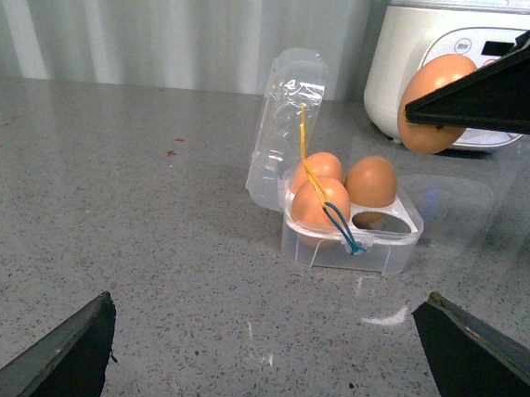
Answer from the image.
Which way along the image's horizontal axis does the box located at column 329, row 252 need to go to meet the egg located at column 428, row 139? Reply with left or right. right
Against the box located at column 329, row 252, is the egg located at column 428, row 139 down or up in the picture? up
Would a 0.29 m advance along the gripper axis move the fingertips beyond the level of the box located at column 329, row 252? Answer yes or no. yes
Along the gripper's pointing axis, does a displacement of 0.09 m leave the fingertips short of the plane level with the egg located at column 428, row 139? Answer yes or no. yes
